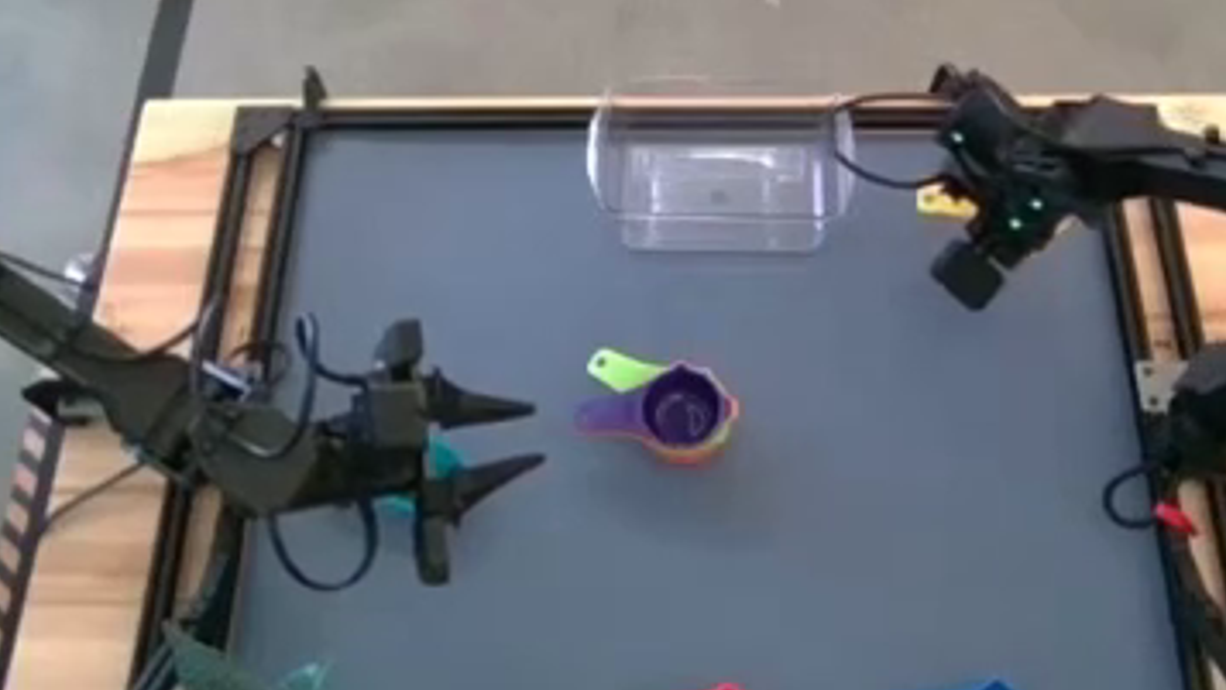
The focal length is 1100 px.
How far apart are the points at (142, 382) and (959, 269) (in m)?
0.660
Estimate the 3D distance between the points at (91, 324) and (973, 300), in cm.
69.8
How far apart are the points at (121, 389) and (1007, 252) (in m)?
0.726
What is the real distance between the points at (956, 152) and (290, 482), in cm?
62.9
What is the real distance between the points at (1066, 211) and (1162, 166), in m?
0.114
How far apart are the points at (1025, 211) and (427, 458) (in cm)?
52.2
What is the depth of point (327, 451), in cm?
73.6
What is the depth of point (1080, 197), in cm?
82.9
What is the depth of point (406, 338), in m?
0.782
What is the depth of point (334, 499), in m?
0.741
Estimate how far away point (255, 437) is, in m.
0.659
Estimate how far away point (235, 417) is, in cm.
66.2
